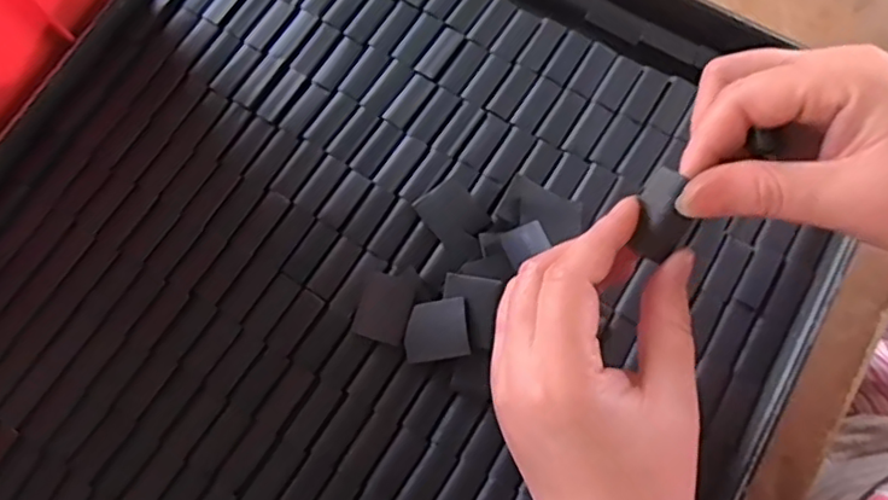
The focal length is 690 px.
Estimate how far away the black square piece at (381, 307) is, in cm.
32.9
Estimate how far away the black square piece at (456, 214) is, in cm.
34.1
